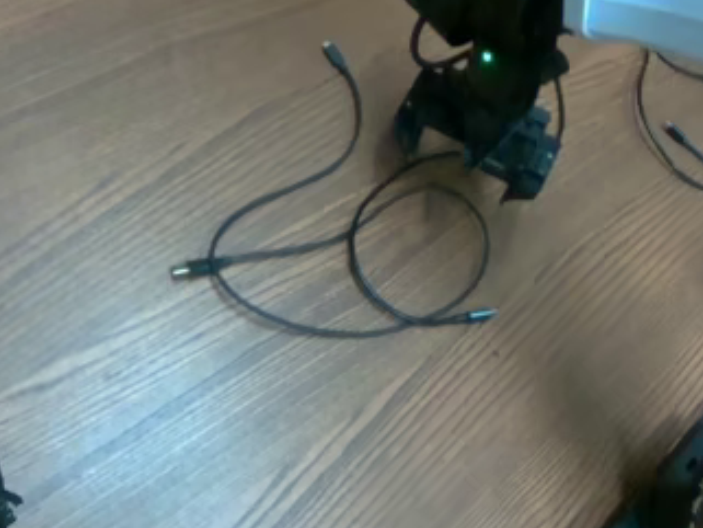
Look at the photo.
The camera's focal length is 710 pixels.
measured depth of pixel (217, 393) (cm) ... 56.6
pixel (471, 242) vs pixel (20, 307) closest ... pixel (20, 307)
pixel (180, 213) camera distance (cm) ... 61.7
